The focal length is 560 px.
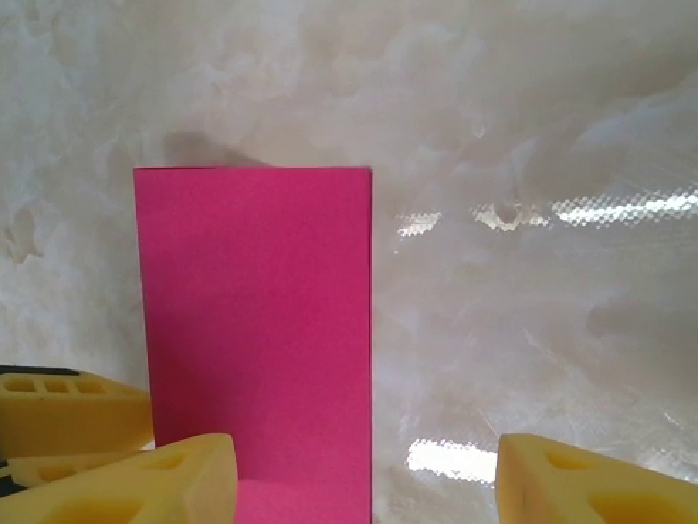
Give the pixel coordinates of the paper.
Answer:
(257,314)

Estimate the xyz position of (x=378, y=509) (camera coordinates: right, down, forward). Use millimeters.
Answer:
(8, 71, 160)

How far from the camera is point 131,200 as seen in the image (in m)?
0.219

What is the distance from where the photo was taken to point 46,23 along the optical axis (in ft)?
0.802

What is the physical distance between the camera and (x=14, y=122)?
10.90 inches

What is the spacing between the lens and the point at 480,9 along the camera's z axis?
12.2 cm

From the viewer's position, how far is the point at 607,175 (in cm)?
11.0

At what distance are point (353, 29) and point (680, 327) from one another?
0.341 feet

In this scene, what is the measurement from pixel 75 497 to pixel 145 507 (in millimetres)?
10

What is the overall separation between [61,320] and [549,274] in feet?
0.784

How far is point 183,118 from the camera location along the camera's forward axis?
193 millimetres

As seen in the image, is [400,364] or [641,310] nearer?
[641,310]

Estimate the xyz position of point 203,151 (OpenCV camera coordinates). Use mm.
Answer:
(-49, -37, 188)

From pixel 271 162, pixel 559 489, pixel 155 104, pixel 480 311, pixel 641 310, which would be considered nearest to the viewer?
pixel 559 489

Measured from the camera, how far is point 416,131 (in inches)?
5.36

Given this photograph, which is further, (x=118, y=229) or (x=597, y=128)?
(x=118, y=229)

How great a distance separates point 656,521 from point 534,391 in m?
0.057

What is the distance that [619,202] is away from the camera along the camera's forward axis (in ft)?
0.359
